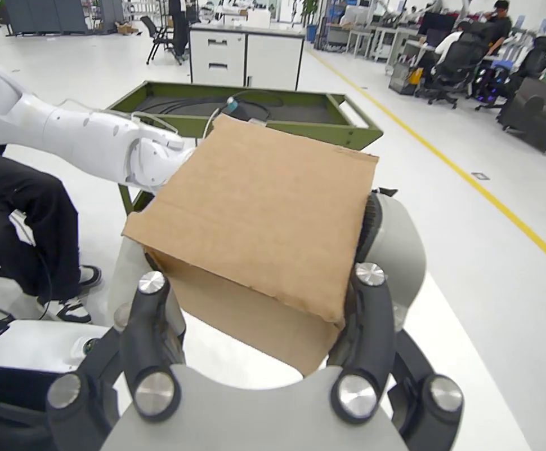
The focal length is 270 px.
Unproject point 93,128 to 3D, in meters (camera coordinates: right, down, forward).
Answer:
(-0.298, -0.158, 0.417)

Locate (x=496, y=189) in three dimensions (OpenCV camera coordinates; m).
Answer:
(1.780, -0.282, 2.101)

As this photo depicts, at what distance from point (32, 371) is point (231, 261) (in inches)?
30.74

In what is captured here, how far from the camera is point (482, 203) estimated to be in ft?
6.361

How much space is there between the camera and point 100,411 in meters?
0.068

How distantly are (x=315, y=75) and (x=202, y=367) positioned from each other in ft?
15.232

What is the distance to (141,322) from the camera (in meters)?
0.074

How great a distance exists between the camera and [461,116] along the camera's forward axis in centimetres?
345.2

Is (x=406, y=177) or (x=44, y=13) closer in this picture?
(x=406, y=177)

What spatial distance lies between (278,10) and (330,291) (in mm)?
6947

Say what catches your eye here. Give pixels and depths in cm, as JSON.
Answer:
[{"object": "green cart", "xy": [254, 109], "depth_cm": 87.8}, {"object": "carton", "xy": [265, 203], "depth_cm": 10.4}]

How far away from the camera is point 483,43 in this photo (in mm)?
3188

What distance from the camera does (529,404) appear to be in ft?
3.112

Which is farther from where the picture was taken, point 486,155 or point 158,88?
point 486,155

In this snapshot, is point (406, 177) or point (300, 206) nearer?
point (300, 206)

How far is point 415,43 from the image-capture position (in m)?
3.759

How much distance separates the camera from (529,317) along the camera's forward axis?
1.235 m

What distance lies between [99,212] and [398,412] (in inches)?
69.52
